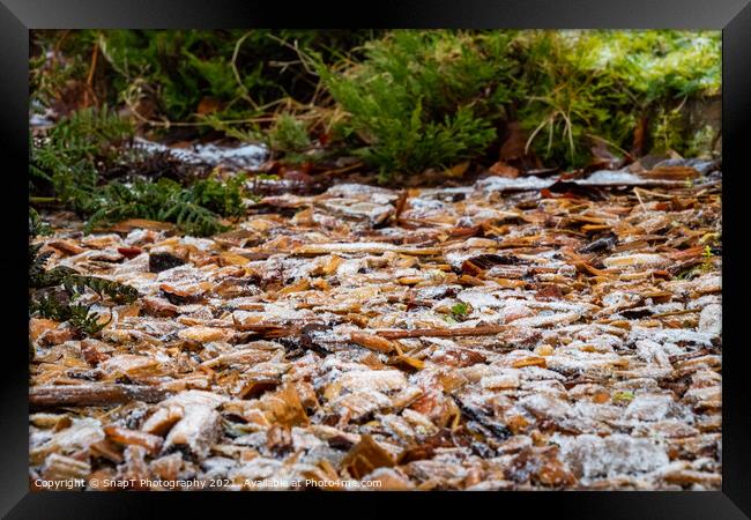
The real width of the twig at column 93, row 395 is roughly two centimetres.
The real width of the brown dry leaf at column 365, row 458 is roughly four centimetres.
The straight-line distance between the brown dry leaf at column 365, row 458 and the twig at column 93, row 395 is twenty-five centimetres.
